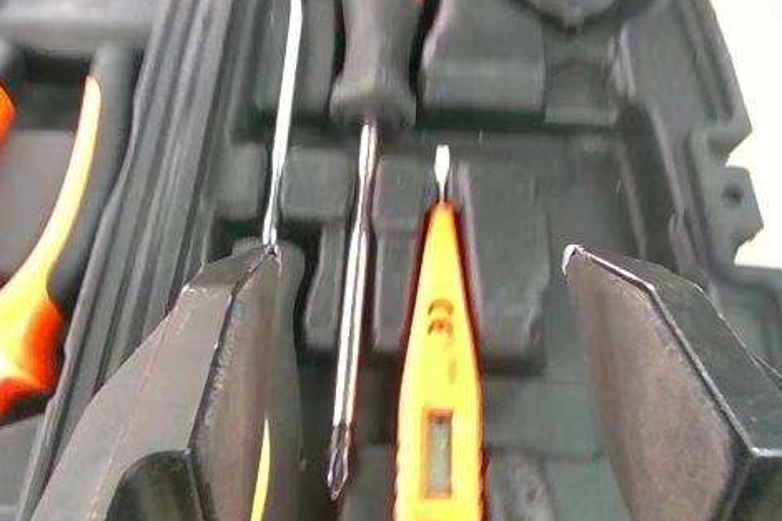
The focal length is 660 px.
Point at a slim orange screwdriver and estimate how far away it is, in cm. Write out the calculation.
Position in the image: (435, 385)
Endpoints: (398, 410), (481, 410)
Apparent size = 481 - 398 = 83 px
Actual size ≈ 1.7 cm
Distance = focal length × actual size / apparent size = 660 × 1.7 / 83 = 13.5 cm
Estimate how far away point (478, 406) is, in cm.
13.6
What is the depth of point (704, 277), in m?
0.15
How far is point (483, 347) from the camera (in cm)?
14.3
